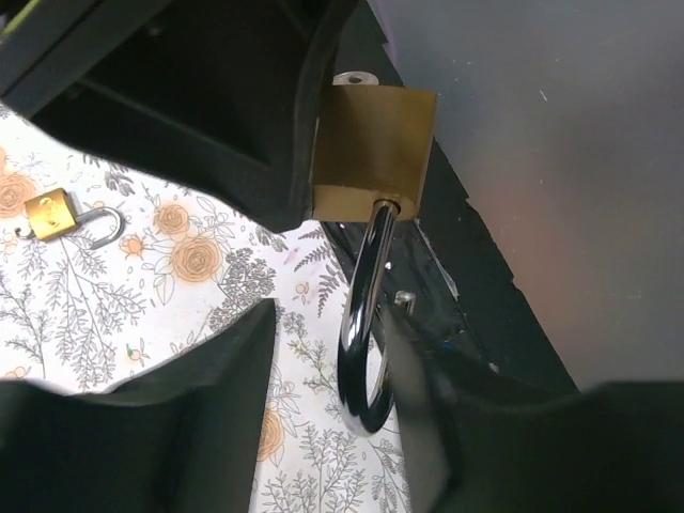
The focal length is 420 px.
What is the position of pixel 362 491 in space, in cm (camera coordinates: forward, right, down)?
(31.0, 2.2, 17.2)

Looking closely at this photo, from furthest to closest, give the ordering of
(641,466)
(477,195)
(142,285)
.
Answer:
(477,195) → (142,285) → (641,466)

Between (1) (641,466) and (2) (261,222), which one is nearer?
(1) (641,466)

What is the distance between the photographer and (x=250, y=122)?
96 millimetres

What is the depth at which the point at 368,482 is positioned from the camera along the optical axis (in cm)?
31.2

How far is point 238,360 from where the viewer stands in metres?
0.096

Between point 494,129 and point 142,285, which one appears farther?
point 494,129

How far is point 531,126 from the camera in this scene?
0.400 meters

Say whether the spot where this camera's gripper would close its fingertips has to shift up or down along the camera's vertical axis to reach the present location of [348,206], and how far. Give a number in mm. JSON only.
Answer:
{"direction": "up", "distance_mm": 34}

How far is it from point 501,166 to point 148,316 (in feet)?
1.103

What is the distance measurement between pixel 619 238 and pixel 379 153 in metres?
0.346

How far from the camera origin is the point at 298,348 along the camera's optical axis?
334mm

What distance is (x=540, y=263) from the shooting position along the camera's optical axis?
0.364 m

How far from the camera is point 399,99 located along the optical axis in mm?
141

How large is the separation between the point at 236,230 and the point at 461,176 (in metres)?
0.206

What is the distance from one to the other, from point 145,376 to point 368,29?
42.6 centimetres

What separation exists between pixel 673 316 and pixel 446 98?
0.919ft

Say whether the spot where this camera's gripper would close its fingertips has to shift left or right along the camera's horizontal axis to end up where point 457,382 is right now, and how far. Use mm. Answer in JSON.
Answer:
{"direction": "right", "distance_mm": 24}

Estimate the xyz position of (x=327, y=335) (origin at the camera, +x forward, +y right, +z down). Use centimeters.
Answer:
(33.8, -0.5, 6.0)

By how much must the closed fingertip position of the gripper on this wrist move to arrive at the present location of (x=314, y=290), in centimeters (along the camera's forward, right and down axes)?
(19.8, -1.4, 0.7)

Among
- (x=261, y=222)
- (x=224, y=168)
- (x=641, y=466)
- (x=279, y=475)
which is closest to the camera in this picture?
(x=641, y=466)

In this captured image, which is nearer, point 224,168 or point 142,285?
point 224,168

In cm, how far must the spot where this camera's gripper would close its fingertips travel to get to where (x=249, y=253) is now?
21.5

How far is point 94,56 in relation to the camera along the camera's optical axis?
69 mm

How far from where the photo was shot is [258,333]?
119mm

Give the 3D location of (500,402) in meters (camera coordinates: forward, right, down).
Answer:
(0.063, 0.025, 0.021)

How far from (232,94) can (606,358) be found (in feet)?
1.234
